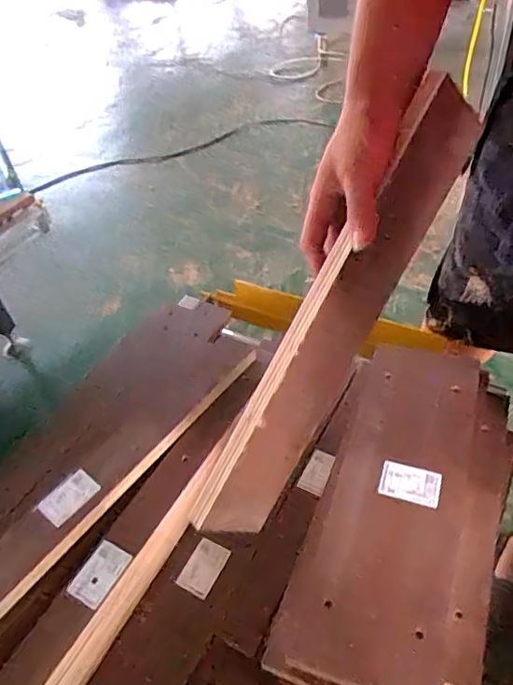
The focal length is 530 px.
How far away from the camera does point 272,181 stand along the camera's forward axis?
197.9 cm

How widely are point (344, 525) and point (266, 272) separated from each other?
113.9cm

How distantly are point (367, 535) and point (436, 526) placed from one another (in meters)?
0.076

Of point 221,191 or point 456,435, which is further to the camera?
point 221,191

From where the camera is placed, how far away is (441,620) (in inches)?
19.66

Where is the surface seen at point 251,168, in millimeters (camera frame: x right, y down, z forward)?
(-20, -673, 2055)

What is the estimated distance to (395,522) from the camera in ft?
1.848

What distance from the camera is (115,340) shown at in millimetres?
1751

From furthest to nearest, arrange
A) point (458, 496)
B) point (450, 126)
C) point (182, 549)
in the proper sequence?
point (182, 549) → point (458, 496) → point (450, 126)

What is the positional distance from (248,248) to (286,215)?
0.860ft

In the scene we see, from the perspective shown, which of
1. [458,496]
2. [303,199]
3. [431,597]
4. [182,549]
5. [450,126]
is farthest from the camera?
[303,199]

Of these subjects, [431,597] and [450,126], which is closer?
[450,126]

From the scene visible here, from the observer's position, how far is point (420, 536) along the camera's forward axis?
55.5 cm

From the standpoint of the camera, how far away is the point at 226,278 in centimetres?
162.4

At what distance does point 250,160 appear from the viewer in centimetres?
207.1

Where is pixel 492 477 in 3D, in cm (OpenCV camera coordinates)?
(27.0, 15.5, 61.0)

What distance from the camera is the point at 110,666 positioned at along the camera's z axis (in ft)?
1.955

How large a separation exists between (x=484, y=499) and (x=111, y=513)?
0.424m

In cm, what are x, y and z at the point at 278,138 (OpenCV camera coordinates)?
(8.5, -79.4, 207.0)

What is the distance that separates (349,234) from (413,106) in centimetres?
11.5

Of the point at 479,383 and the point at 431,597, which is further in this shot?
the point at 479,383

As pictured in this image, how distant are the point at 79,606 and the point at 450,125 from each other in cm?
56.8

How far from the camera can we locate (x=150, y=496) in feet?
2.061
